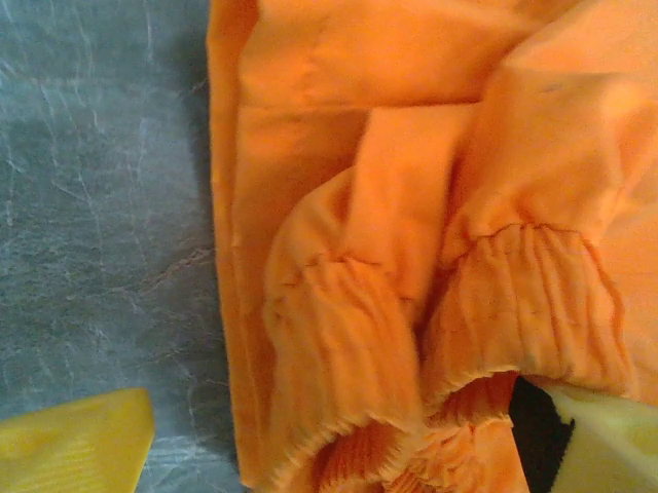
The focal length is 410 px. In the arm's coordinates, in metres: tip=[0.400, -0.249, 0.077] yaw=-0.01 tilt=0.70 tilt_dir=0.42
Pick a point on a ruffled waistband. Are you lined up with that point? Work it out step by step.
Ruffled waistband: pixel (339, 350)
Going straight down, the gripper lands at: (329, 397)
Error right in the picture ≈ 0.000 m
Error up in the picture ≈ 0.013 m
Picture right, in the arm's axes = (cos(yaw), sin(yaw)) = (cos(-0.01), sin(-0.01)) = (1.000, -0.010)
Picture up, in the arm's axes = (-sin(yaw), cos(yaw)) = (0.010, 1.000)
Move = error right × picture right + error up × picture up = 0.000 × (1.000, -0.010) + 0.013 × (0.010, 1.000) = (0.000, 0.013) m
Goal = tip + move = (0.400, -0.249) + (0.000, 0.013) = (0.400, -0.236) m
Length of the move = √(0.000² + 0.013²) = 0.013 m
Lined up (within 0.02 m)? 0.013 < 0.02, so yes
